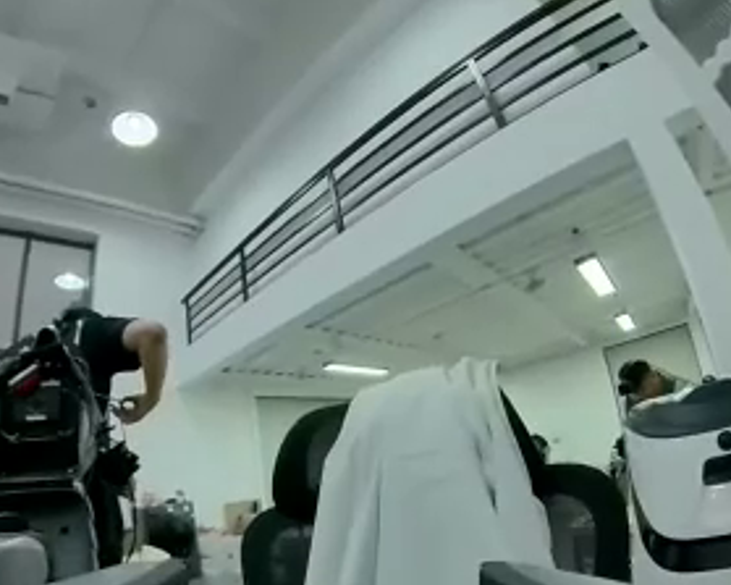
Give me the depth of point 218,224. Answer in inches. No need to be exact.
approx. 183 in
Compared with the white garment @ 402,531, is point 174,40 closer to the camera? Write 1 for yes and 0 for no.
0
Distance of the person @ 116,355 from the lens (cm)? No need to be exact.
approx. 102 cm
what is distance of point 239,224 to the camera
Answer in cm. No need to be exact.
approx. 432 cm
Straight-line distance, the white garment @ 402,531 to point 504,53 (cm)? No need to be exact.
approx. 323 cm
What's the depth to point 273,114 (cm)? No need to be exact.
approx. 415 cm
